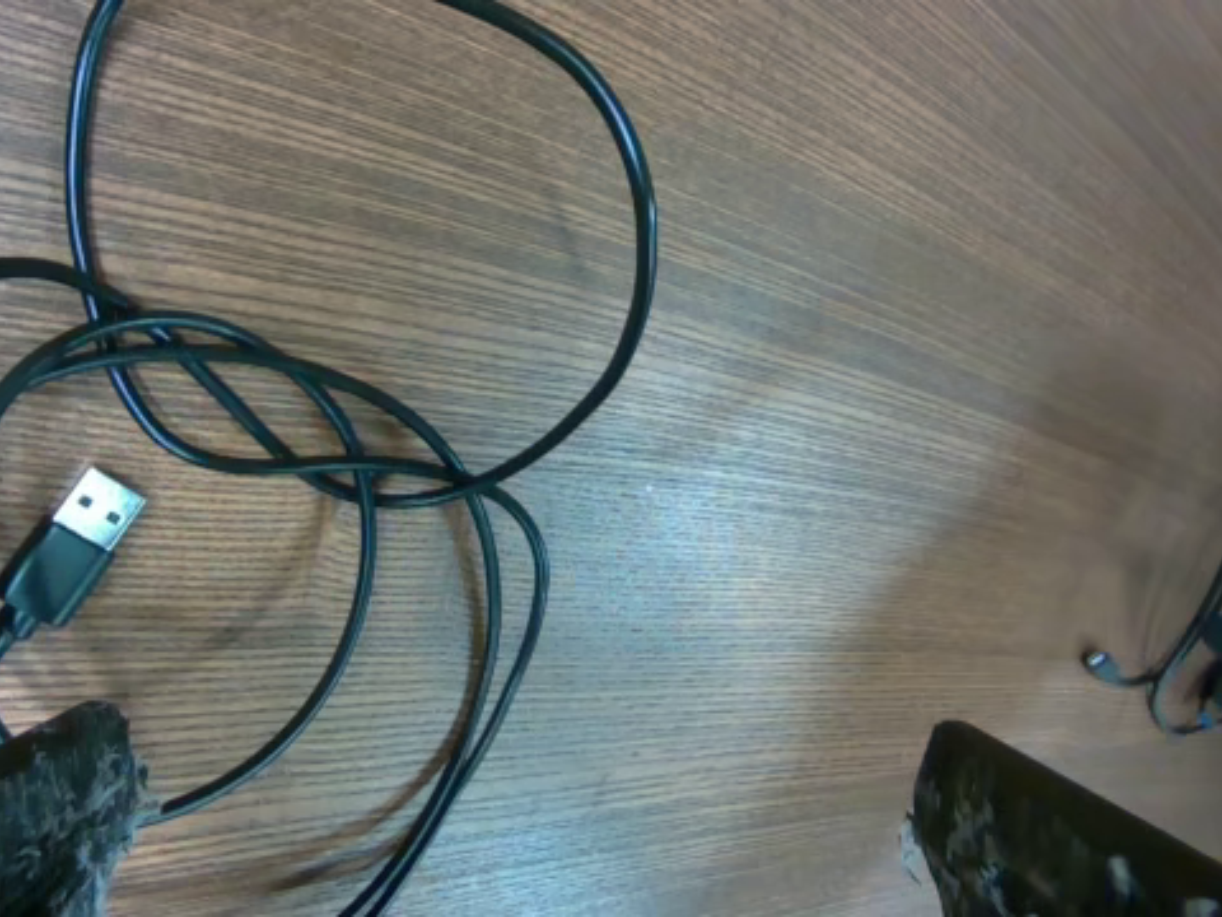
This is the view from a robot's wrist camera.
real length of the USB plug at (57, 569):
34 mm
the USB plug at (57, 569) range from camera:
156 mm
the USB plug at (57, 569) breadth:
15 mm
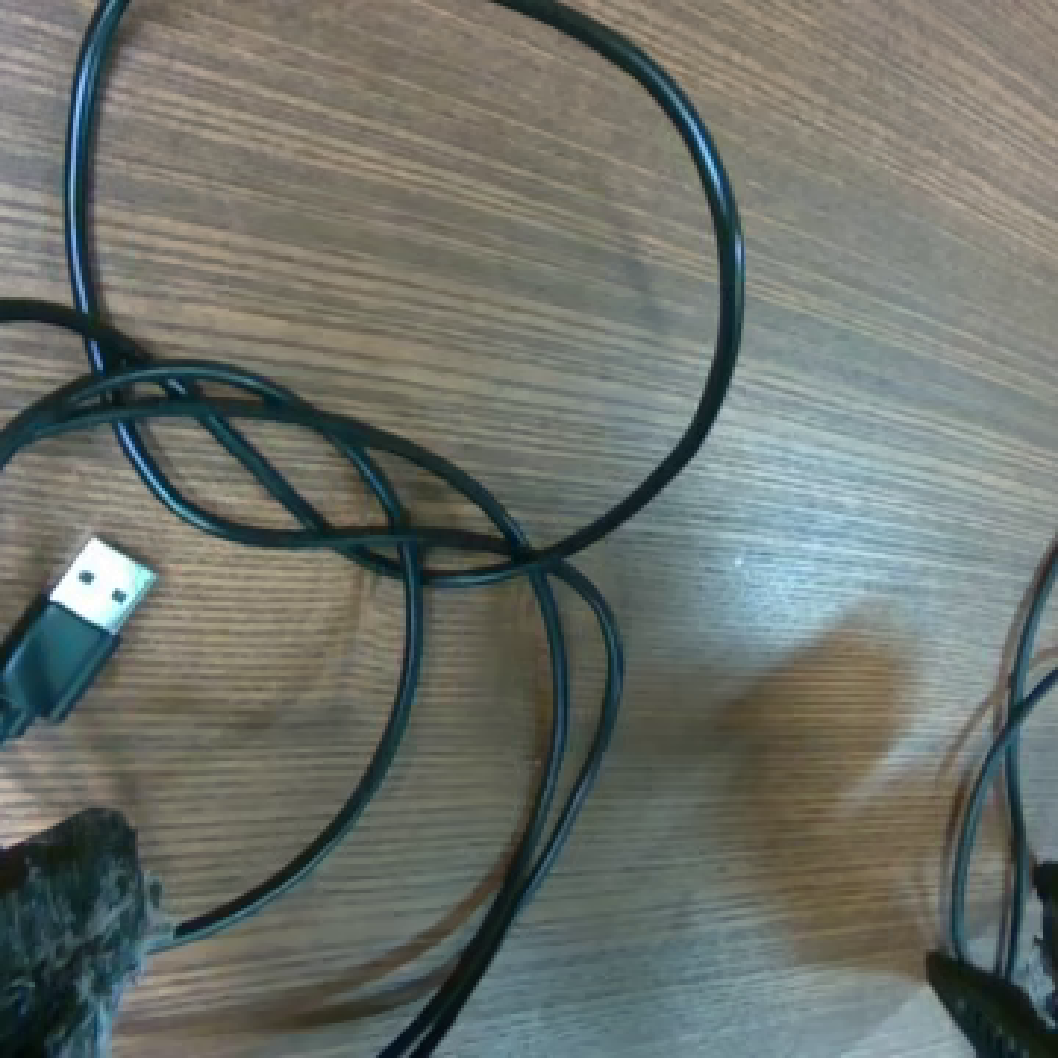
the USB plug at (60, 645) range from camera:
157 mm
